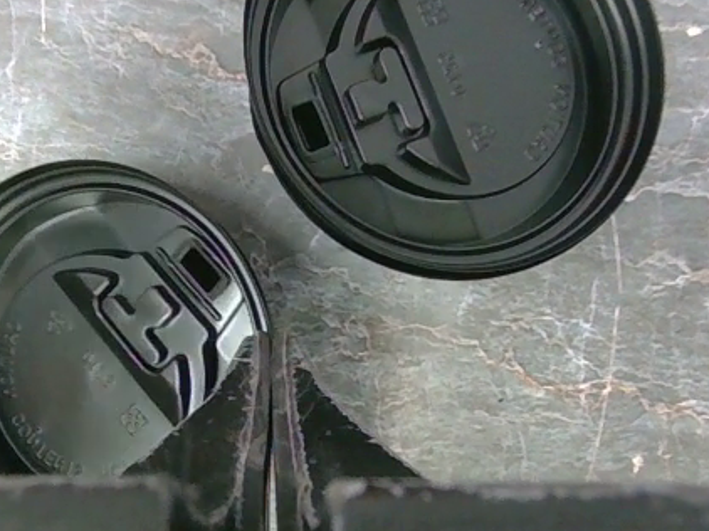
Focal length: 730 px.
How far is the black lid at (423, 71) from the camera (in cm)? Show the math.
Physical size ≈ 9.1 cm
Edges: (247, 71), (662, 71)
Size in the image = 662 - 247 = 415 px
Depth = focal length × physical size / size in the image = 730 × 9.1 / 415 = 16.0 cm
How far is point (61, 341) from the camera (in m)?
0.18
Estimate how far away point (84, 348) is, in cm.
18.0
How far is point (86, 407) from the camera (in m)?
0.18
